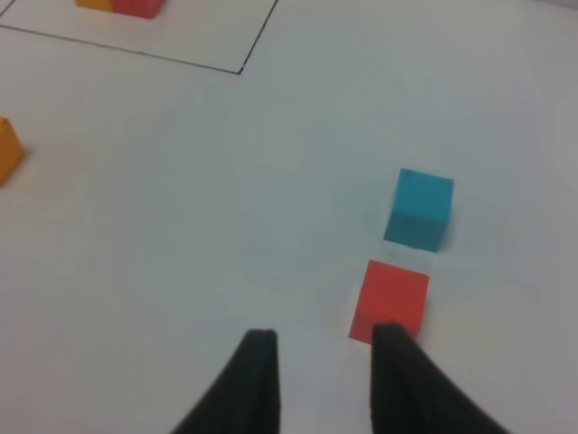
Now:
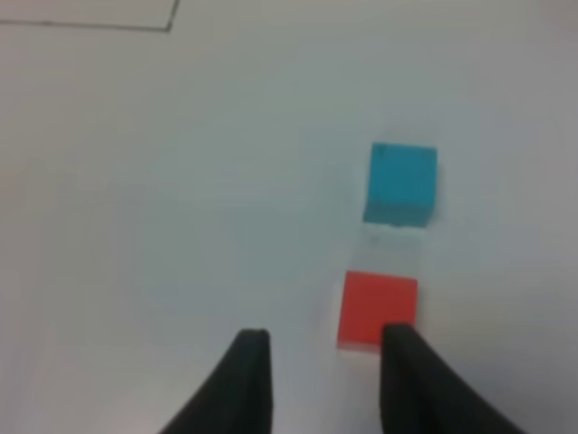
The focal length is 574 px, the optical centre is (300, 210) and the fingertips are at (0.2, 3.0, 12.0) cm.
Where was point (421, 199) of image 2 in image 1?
[439, 216]
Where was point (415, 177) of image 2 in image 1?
[434, 199]
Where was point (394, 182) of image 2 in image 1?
[416, 199]
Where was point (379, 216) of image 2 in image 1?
[398, 234]
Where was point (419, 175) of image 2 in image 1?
[438, 198]
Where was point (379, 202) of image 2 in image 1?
[401, 215]
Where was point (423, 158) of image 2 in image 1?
[442, 185]
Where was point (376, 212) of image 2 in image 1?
[397, 229]
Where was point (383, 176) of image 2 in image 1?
[407, 194]
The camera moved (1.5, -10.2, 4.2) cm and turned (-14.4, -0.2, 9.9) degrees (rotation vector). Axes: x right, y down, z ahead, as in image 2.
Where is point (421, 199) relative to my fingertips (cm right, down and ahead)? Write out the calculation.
Match in image 1: (439, 216)
Lens distortion: small
With the camera's turn undone = (439, 216) rotated by (14.4, 0.2, -9.9) degrees = (432, 44)
Disparity in y = 44 - 199 = -155 px
Pixels from centre = 44 - 210 = -166 px
Depth = (focal length · move down - pixels from centre · move ahead) / disparity = (574 · (-10.2) - (-166) · 4.2) / (-155) = (-5854.8 - (-697.2)) / (-155) = -5157.6 / (-155) = 33.3 cm
Right of the camera = (x - centre x) · depth / focal length = (421 - 300) · 33.3 / 574 = 7.0 cm
Down from the camera = (y - centre y) · depth / focal length = (199 - 210) · 33.3 / 574 = -0.6 cm
From the fingertips = (right, down, depth) - fingertips = (7.0, -0.6, 33.3) - (0.2, 3.0, 12.0) = (6.8, -3.6, 21.3) cm
Between the fingers? no
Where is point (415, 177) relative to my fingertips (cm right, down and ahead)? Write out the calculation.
Match in image 1: (434, 199)
Lens distortion: small
With the camera's turn undone = (434, 199) rotated by (14.4, 0.2, -9.9) degrees = (425, 27)
Disparity in y = 27 - 177 = -150 px
Pixels from centre = 27 - 210 = -183 px
Depth = (focal length · move down - pixels from centre · move ahead) / disparity = (574 · (-10.2) - (-183) · 4.2) / (-150) = (-5854.8 - (-768.6)) / (-150) = -5086.2 / (-150) = 33.9 cm
Right of the camera = (x - centre x) · depth / focal length = (415 - 300) · 33.9 / 574 = 6.8 cm
Down from the camera = (y - centre y) · depth / focal length = (177 - 210) · 33.9 / 574 = -1.9 cm
From the fingertips = (right, down, depth) - fingertips = (6.8, -1.9, 33.9) - (0.2, 3.0, 12.0) = (6.6, -4.9, 21.9) cm
Between the fingers? no
